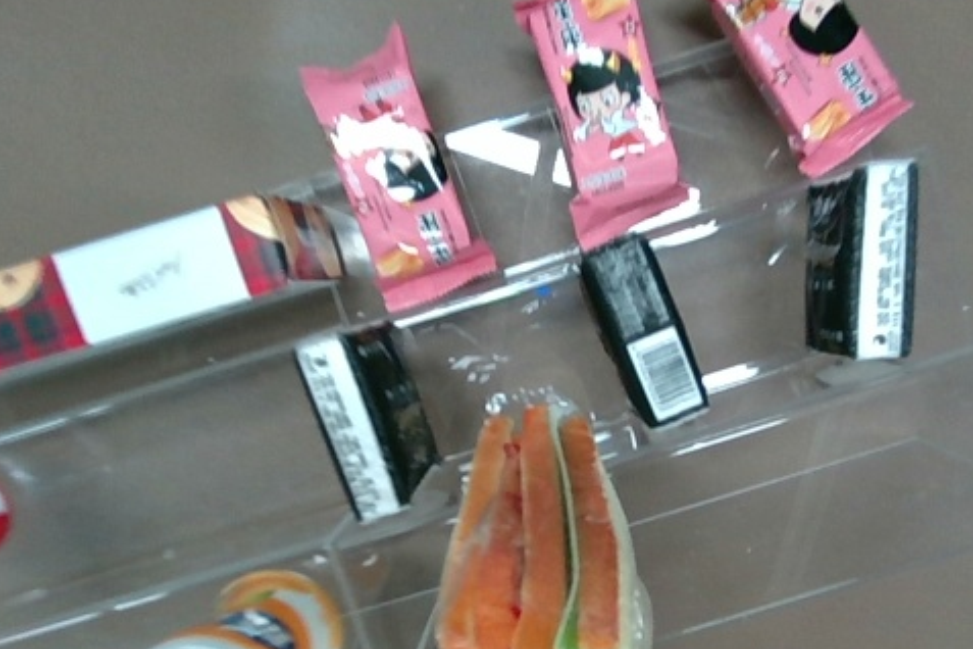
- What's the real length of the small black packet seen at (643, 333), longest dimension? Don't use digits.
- Seven centimetres.
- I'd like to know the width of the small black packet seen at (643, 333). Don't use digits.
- Three centimetres.
